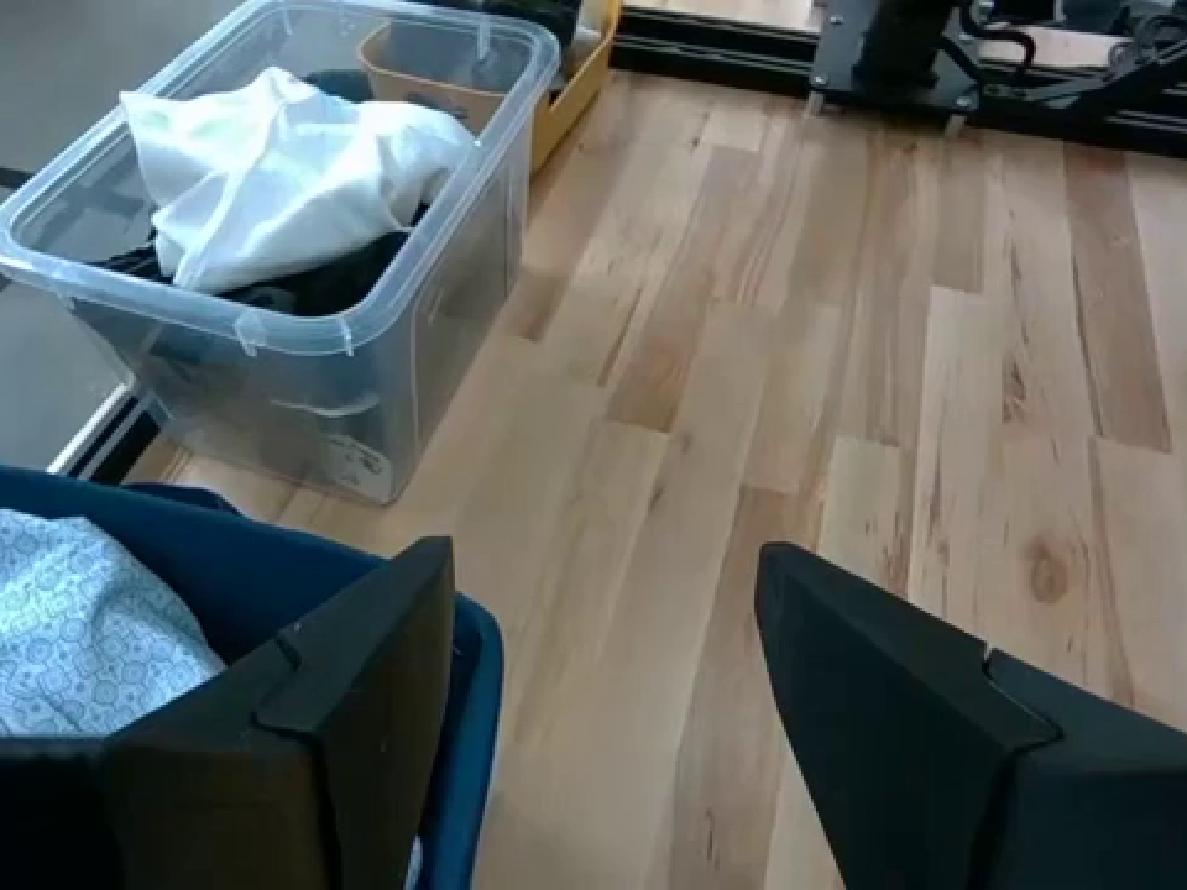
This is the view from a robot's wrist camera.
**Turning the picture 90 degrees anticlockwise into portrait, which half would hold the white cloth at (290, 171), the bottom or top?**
Bottom.

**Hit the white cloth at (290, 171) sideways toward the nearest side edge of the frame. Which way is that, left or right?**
Left.

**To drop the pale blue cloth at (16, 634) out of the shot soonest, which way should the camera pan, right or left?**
Right.

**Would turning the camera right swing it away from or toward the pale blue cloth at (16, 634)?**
Away from.

